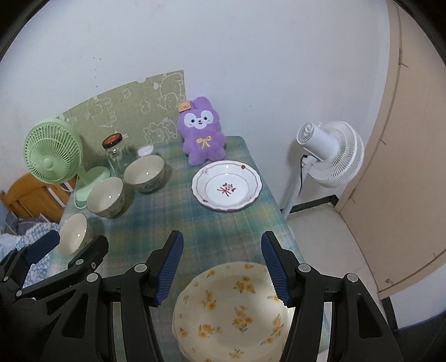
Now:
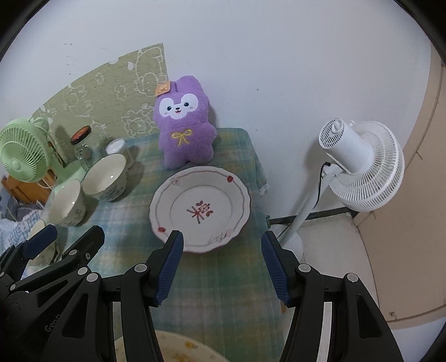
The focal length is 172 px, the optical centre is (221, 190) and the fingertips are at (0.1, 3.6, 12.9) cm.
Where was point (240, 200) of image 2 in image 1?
[253, 178]
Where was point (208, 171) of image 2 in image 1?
[226, 163]
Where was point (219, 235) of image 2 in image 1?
[246, 199]
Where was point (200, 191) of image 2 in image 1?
[223, 177]
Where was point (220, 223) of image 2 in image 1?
[242, 194]
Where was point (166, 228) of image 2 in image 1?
[207, 200]
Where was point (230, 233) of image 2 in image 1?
[253, 196]
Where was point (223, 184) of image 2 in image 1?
[239, 171]
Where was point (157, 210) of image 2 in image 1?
[198, 190]
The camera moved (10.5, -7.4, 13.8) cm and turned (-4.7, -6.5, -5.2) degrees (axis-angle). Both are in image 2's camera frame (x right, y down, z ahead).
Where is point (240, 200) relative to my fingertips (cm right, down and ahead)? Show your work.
Same point in image 1: (253, 178)
Lens distortion: small
Without the rotation = (253, 178) rotated by (4.7, 6.5, 5.2) degrees = (276, 167)
Shift in x = 276 - 240 = 36 px
Pixels from centre = 276 - 221 = 55 px
Depth = (focal length × move right - pixels from centre × move ahead) / shift = (172 × 10.5 - 55 × 13.8) / 36 = (1806 - 759) / 36 = 1047 / 36 = 29.1 cm
Right of the camera = (x - centre x) × depth / focal length = (240 - 221) × 29.1 / 172 = 3.2 cm
Down from the camera = (y - centre y) × depth / focal length = (200 - 190) × 29.1 / 172 = 1.7 cm
Offset = (right, down, depth) - fingertips = (3.2, 1.7, 29.1) - (0.1, 3.6, 12.9) = (3.1, -1.9, 16.2) cm
Would the fingertips close on that exact spot? no
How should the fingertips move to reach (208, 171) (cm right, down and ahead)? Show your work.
Same point in image 1: (226, 163)
Lens distortion: small
Without the rotation = (226, 163) rotated by (4.7, 6.5, 5.2) degrees = (249, 149)
Shift in x = 249 - 208 = 41 px
Pixels from centre = 249 - 221 = 28 px
Depth = (focal length × move right - pixels from centre × move ahead) / shift = (172 × 10.5 - 28 × 13.8) / 41 = (1806 - 386.4) / 41 = 1419.6 / 41 = 34.6 cm
Right of the camera ≈ -2.8 cm
Down from the camera ≈ -4.0 cm
Offset = (right, down, depth) - fingertips = (-2.8, -4.0, 34.6) - (0.1, 3.6, 12.9) = (-2.9, -7.6, 21.7) cm
Would the fingertips close on that exact spot? no
